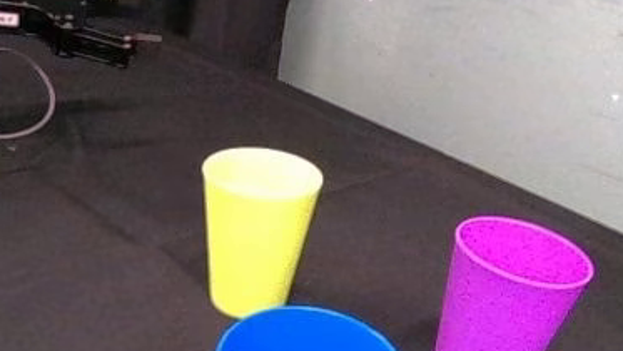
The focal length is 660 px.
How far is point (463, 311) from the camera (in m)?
0.31
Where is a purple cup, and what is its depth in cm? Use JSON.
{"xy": [515, 279], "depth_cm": 28.2}
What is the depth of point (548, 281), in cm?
33.1
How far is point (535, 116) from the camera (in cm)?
83.6
